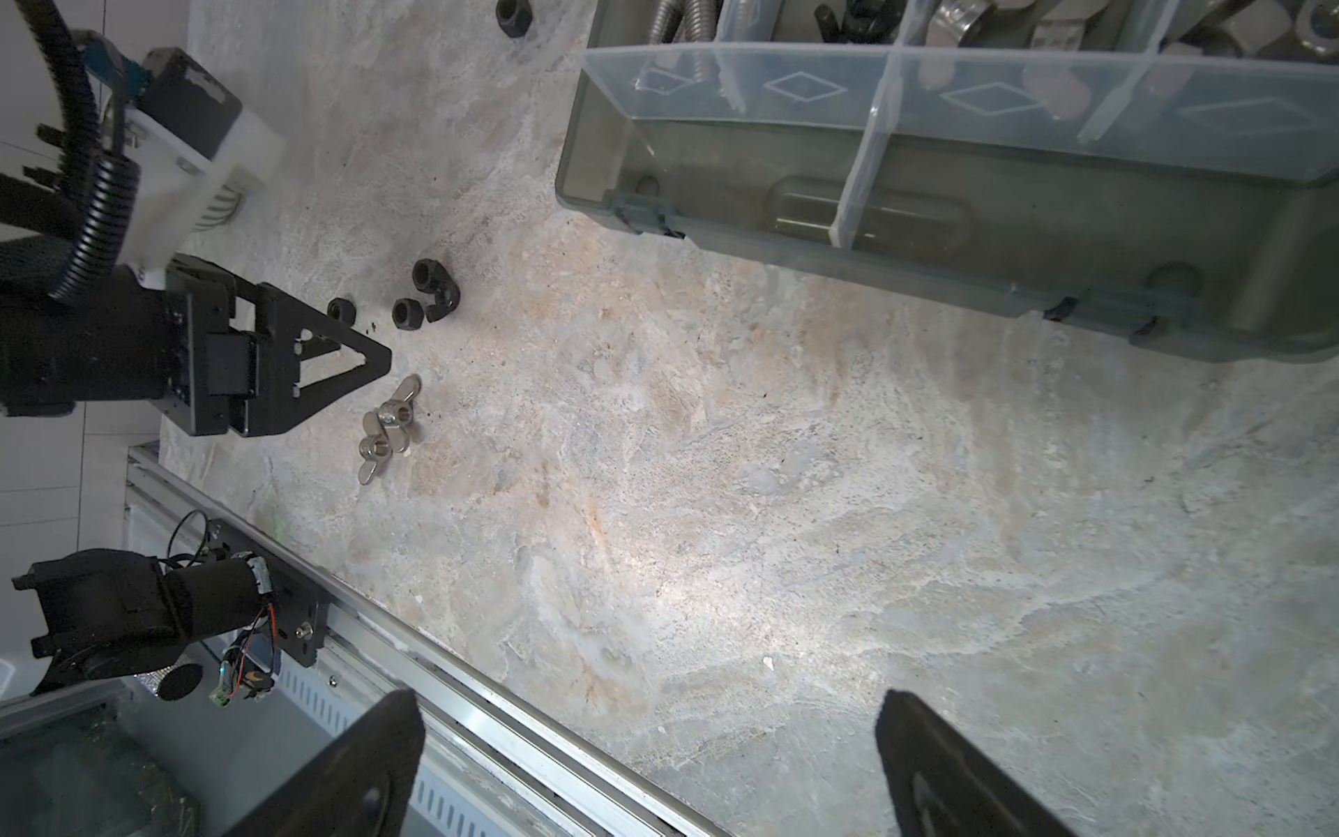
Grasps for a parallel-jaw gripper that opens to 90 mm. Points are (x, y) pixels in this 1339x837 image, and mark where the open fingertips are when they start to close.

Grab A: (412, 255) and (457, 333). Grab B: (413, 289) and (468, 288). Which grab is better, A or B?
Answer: A

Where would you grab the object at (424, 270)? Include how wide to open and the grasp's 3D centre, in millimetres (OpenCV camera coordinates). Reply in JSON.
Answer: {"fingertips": [[428, 252], [451, 325]], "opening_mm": 57, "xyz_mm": [-155, -113, 350]}

